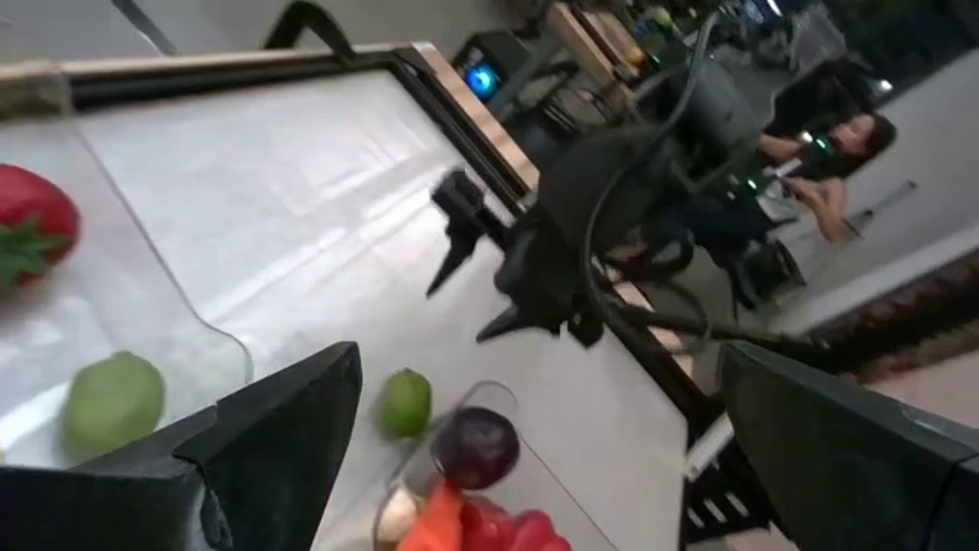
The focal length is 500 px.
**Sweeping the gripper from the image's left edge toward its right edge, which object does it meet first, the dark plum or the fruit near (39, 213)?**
the fruit

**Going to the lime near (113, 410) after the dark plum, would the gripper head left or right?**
left

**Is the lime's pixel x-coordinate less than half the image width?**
yes

